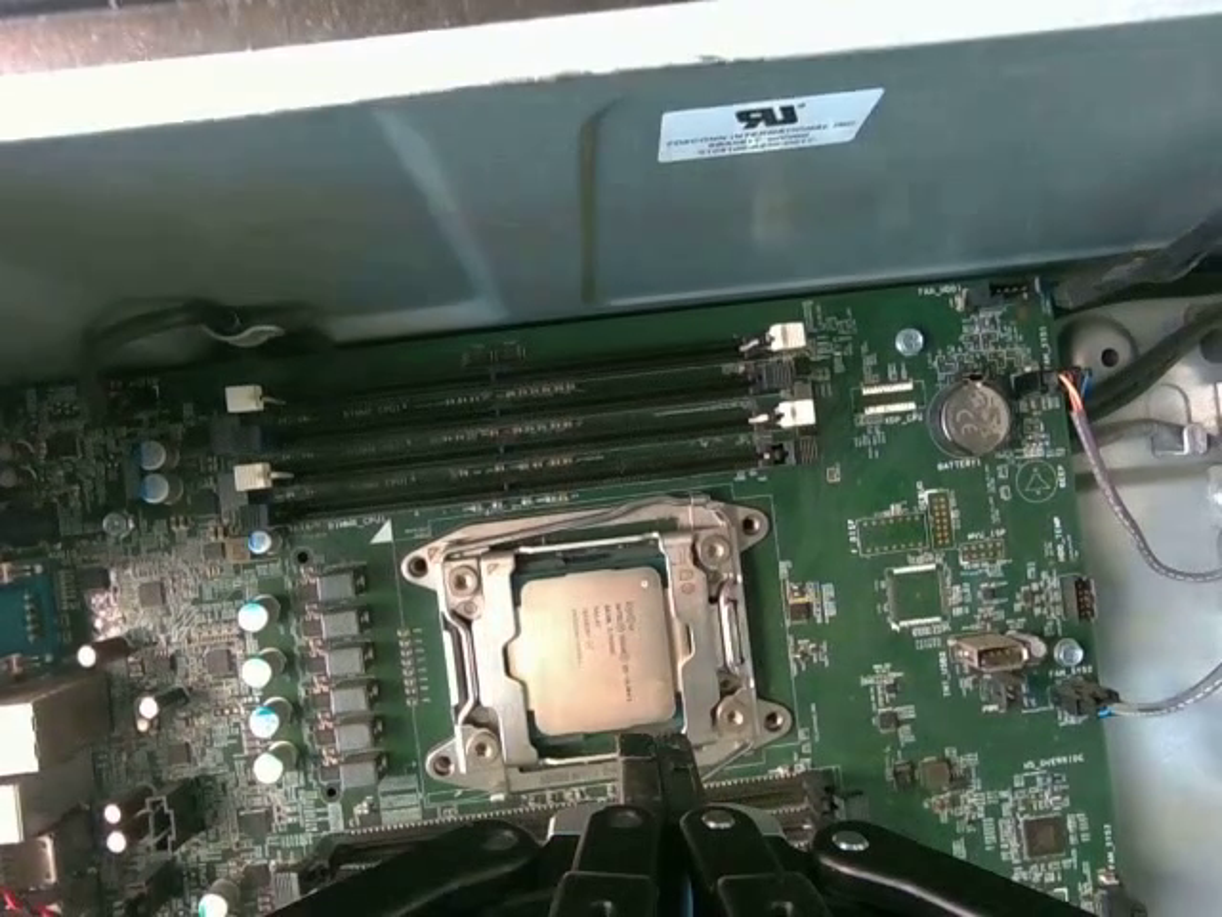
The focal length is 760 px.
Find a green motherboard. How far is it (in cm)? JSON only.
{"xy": [770, 530], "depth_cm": 21.5}
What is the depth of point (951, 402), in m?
0.212
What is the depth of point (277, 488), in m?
0.203
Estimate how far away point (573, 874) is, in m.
0.091
